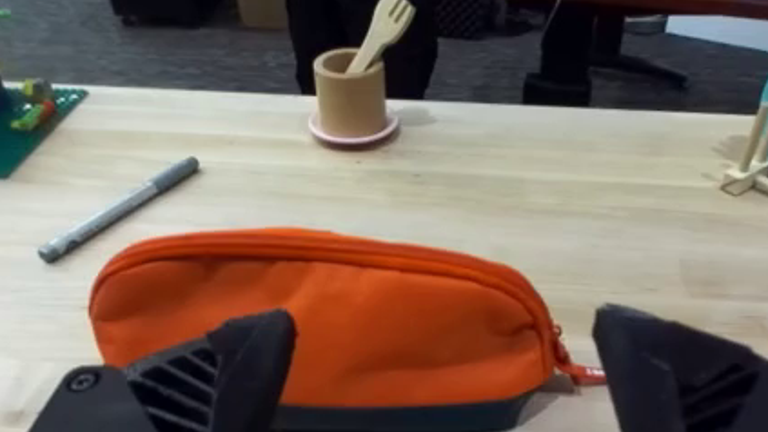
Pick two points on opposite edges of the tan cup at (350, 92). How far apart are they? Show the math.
Real span ≈ 8.0 cm
Endpoints: (346, 48), (354, 136)
Span in the image = sqrt((354 - 346)^2 + (136 - 48)^2) = 88 px
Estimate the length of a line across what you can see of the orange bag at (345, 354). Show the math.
Real span ≈ 9.9 cm
Endpoints: (341, 430), (352, 238)
Span in the image = sqrt((352 - 341)^2 + (430 - 238)^2) = 192 px
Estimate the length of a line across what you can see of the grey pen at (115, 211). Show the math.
Real span ≈ 13.8 cm
Endpoints: (42, 257), (197, 161)
Span in the image = sqrt((197 - 42)^2 + (257 - 161)^2) = 182 px
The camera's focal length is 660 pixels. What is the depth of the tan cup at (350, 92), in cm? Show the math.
Distance = focal length * real span / span in the image = 660 * 8.0 / 88 = 60.0 cm
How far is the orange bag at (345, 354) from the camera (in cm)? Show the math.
Distance = focal length * real span / span in the image = 660 * 9.9 / 192 = 34.0 cm
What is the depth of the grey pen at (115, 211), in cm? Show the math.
Distance = focal length * real span / span in the image = 660 * 13.8 / 182 = 50.0 cm
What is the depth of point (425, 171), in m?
0.55
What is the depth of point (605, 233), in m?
0.48
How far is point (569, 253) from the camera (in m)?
0.46
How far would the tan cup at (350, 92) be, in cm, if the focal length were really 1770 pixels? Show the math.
Distance = focal length * real span / span in the image = 1770 * 8.0 / 88 = 160.9 cm
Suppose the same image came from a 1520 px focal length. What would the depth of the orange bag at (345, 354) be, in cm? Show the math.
Distance = focal length * real span / span in the image = 1520 * 9.9 / 192 = 78.4 cm
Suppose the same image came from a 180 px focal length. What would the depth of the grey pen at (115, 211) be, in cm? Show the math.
Distance = focal length * real span / span in the image = 180 * 13.8 / 182 = 13.6 cm
